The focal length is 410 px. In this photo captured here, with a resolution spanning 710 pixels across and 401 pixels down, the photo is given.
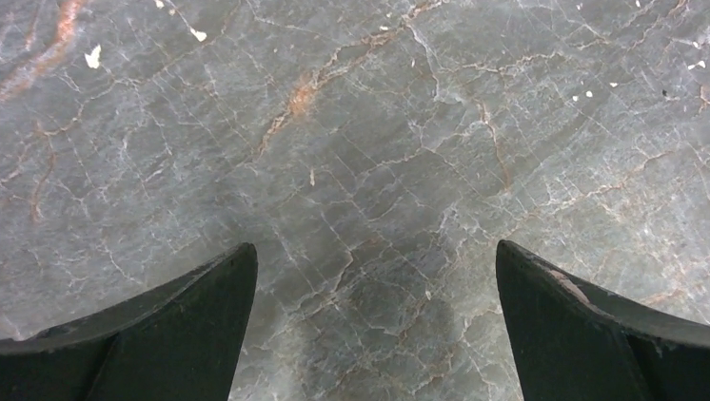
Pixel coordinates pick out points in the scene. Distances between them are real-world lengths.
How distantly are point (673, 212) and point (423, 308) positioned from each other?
0.124 m

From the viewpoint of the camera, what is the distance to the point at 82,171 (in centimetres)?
18.4

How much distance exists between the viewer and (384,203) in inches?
7.13

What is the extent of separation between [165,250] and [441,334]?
0.403 ft

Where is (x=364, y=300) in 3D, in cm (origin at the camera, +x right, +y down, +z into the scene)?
(0.4, 4.3, 17.6)

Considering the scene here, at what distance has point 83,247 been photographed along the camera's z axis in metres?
0.180

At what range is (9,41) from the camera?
192 mm

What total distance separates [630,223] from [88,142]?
24.4 cm

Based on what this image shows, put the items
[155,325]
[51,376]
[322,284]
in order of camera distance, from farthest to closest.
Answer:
[322,284] → [155,325] → [51,376]

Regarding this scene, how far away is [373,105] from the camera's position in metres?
0.187

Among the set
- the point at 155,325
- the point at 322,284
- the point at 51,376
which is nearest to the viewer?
the point at 51,376

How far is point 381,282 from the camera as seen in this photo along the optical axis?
177 mm

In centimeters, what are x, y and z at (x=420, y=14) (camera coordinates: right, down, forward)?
(3.1, -8.8, 19.2)

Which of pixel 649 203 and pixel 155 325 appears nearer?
pixel 155 325

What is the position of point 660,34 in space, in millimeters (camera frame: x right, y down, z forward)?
(149, -81, 190)

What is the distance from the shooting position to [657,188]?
0.181 metres

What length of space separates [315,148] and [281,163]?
0.016 metres

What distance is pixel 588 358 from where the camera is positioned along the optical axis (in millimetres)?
81

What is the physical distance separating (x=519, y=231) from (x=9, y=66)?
23.7 centimetres

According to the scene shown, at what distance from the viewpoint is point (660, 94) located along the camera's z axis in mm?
186

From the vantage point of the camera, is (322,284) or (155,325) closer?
(155,325)

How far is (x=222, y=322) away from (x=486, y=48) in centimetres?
16.2

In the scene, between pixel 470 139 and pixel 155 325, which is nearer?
pixel 155 325
